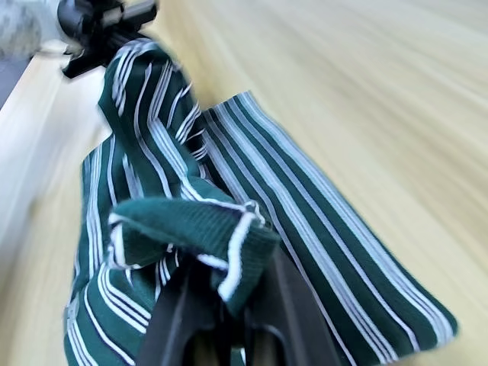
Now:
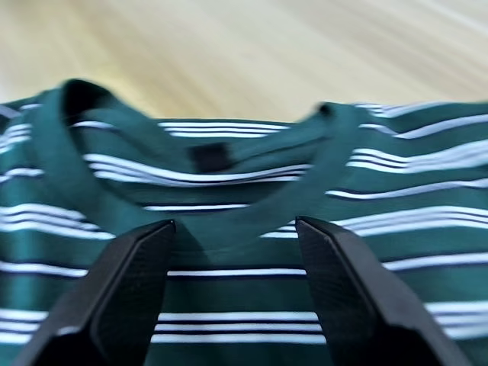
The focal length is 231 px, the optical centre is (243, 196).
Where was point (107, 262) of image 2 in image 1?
on the gripper
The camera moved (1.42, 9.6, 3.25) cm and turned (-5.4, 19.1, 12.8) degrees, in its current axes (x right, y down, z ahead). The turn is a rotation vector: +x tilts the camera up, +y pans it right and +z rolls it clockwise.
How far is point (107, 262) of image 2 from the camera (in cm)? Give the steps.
Match in image 1: it moves with the camera, so can't triangulate
Depth by eye ≈ 6.3 cm
